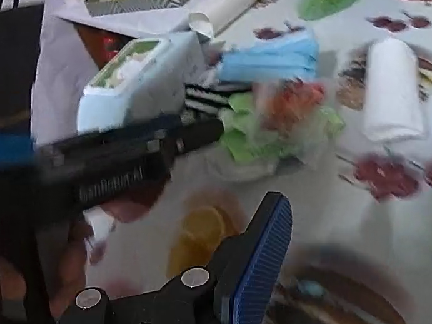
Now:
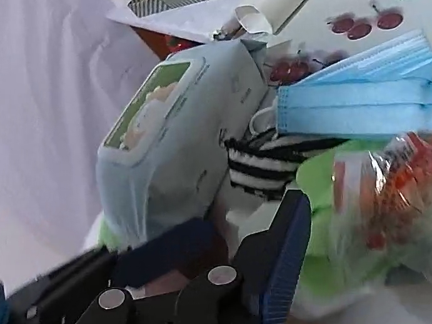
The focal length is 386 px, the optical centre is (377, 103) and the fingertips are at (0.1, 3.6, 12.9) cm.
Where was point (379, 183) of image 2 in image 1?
[277, 95]
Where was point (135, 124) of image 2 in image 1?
[118, 73]
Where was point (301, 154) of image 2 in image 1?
[231, 94]
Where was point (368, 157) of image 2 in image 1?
[272, 81]
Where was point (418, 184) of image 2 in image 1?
[299, 105]
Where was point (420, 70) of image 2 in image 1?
[308, 50]
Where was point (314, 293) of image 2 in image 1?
[234, 158]
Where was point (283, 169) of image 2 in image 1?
[221, 101]
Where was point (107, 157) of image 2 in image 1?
[95, 93]
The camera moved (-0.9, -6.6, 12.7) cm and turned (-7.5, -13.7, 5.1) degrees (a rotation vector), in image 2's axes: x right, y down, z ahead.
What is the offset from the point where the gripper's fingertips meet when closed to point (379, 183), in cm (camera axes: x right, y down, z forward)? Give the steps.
Same point in image 1: (277, 95)
Lens distortion: small
With the camera's turn undone = (277, 95) rotated by (7.5, 13.7, -5.1) degrees = (368, 50)
Parallax in y = 50 - 183 = -133 px
Pixels from centre = 50 - 103 = -53 px
Depth = (focal length × move down - pixels from centre × move ahead) / parallax = (386 × (-6.6) - (-53) × 12.7) / (-133) = (-2547.6 - (-673.1)) / (-133) = -1874.5 / (-133) = 14.1 cm
Right of the camera = (x - centre x) × depth / focal length = (379 - 377) × 14.1 / 386 = 0.1 cm
Down from the camera = (y - centre y) × depth / focal length = (183 - 103) × 14.1 / 386 = 2.9 cm
From the fingertips = (right, down, depth) - fingertips = (0.1, 2.9, 14.1) - (0.1, 3.6, 12.9) = (0.0, -0.7, 1.2) cm
Is that point where the fingertips would close? maybe
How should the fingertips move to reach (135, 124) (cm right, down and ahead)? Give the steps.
Same point in image 1: (118, 73)
Lens distortion: too large to triangulate
Depth by eye ≈ 21.8 cm
Right of the camera ≈ -15.9 cm
Down from the camera ≈ 1.3 cm
From the fingertips = (right, down, depth) - fingertips = (-15.9, 1.3, 21.8) - (0.1, 3.6, 12.9) = (-16.0, -2.3, 8.9) cm
Is that point where the fingertips would close? no
